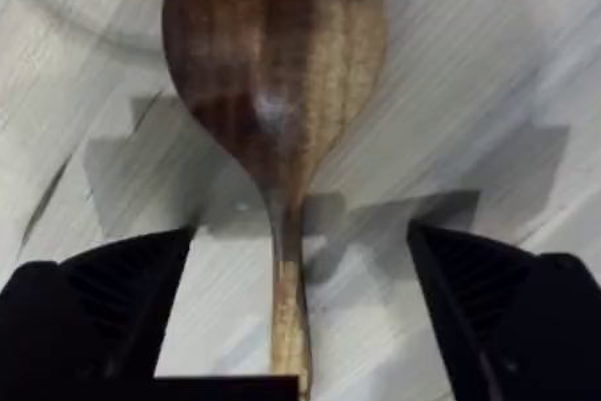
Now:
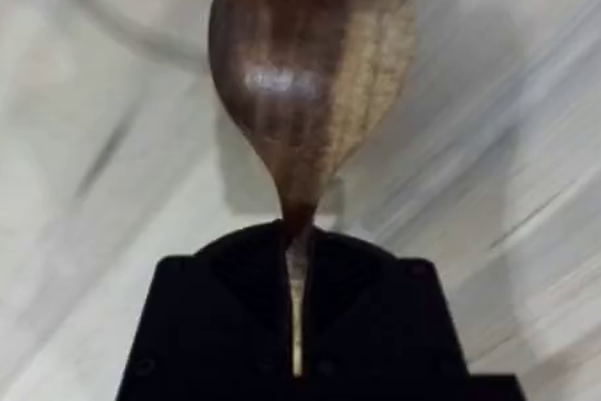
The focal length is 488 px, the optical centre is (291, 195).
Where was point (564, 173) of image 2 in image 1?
[559, 194]
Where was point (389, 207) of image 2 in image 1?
[374, 228]
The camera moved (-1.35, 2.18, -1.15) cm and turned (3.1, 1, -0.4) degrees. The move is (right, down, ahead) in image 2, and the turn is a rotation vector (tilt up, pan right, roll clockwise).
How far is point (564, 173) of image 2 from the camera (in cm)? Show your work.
Match in image 1: (559, 194)
Lens distortion: small
Corrected for the turn = (559, 194) rotated by (-3.1, -1, 0.4) degrees = (548, 222)
Parallax in y = 222 - 173 = 49 px
Pixels from centre = 222 - 195 = 27 px
Depth = (focal length × move down - pixels from centre × move ahead) / parallax = (488 × 2.18 - 27 × (-1.15)) / 49 = (1063.84 - (-31.05)) / 49 = 1094.89 / 49 = 22.3 cm
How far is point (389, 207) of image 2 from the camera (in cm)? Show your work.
Match in image 1: (374, 228)
Lens distortion: small
Corrected for the turn = (374, 228) rotated by (-3.1, -1, 0.4) degrees = (365, 255)
Parallax in y = 255 - 207 = 48 px
Pixels from centre = 255 - 195 = 60 px
Depth = (focal length × move down - pixels from centre × move ahead) / parallax = (488 × 2.18 - 60 × (-1.15)) / 48 = (1063.84 - (-69)) / 48 = 1132.84 / 48 = 23.6 cm
